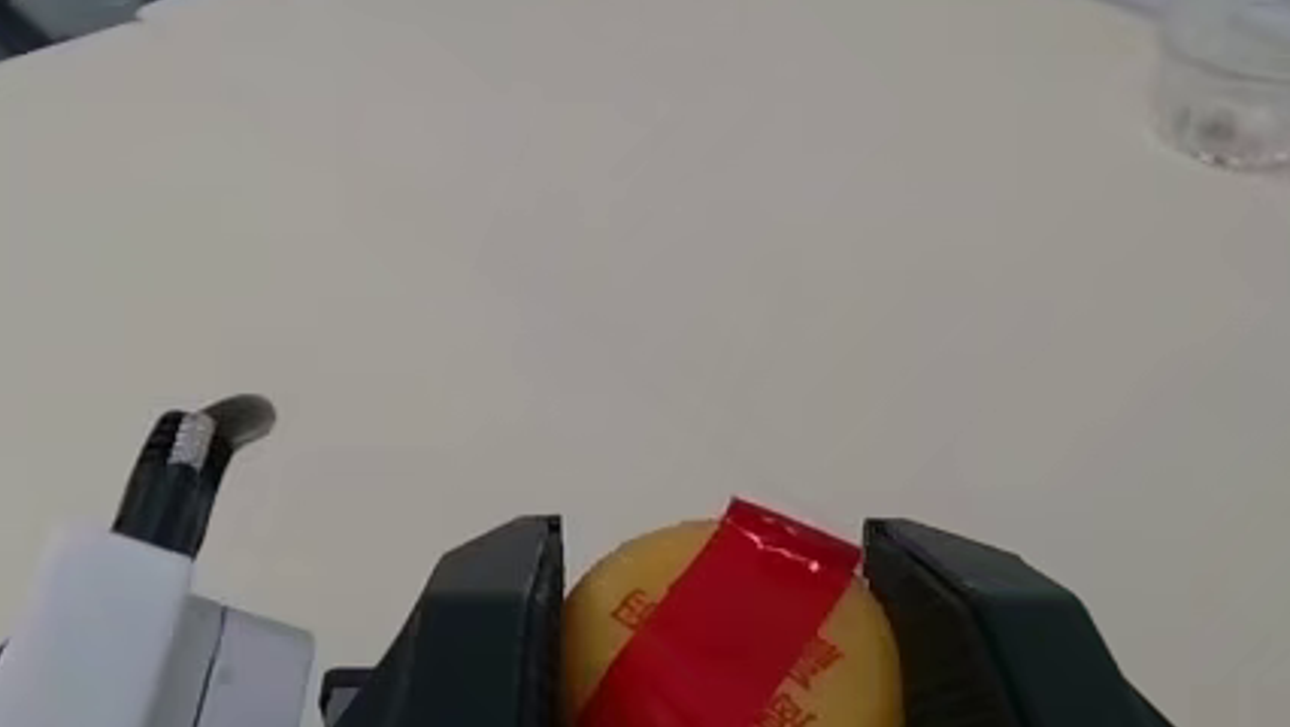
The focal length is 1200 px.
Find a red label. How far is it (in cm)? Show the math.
Pixel: (685, 692)
Endpoints: (653, 604), (771, 703)
Span in pixels = sqrt((771 - 653)**2 + (703 - 604)**2) = 154 px
Real span ~ 1.1 cm
Distance = focal length * real span / span in pixels = 1200 * 1.1 / 154 = 8.6 cm
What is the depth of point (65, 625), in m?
0.114
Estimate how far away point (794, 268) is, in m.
0.452
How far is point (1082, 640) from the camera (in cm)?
7.4
